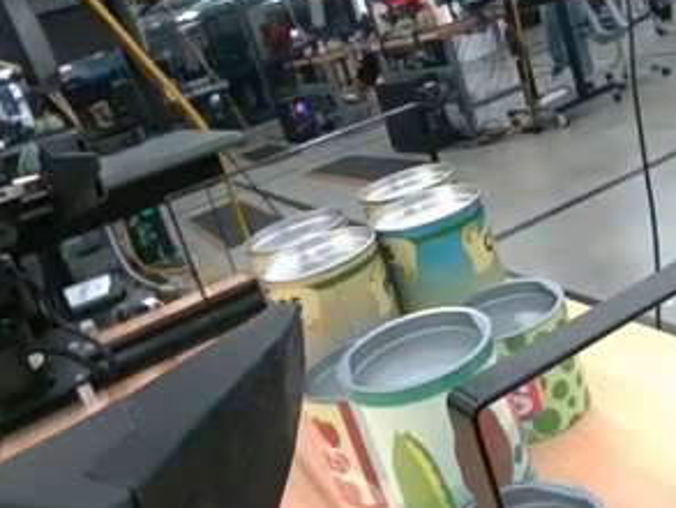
How far off is the point at (425, 139) from whoever took this picture?
Answer: 4.66 m.
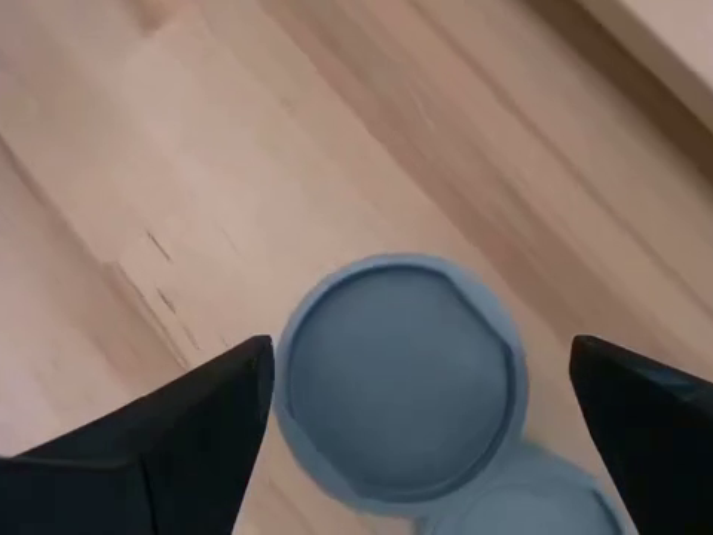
How far off is the point at (425, 152) from whoever took this picture?
Answer: 0.19 m.
